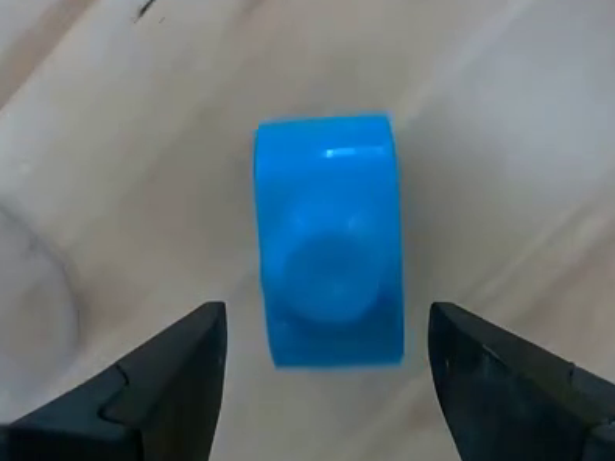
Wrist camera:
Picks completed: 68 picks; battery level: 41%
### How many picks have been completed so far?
68 picks have been completed.

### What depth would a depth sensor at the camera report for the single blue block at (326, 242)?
Roughly 3.7 in

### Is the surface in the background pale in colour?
Yes, it's pale.

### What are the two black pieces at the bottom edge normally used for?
They are normally used to grip and pick things up.

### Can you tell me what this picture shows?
A shiny blue object sits on a pale, streaked surface between two black gripper fingers, with part of a round, pale object at the left edge.

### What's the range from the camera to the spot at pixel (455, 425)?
Roughly 3.7 in

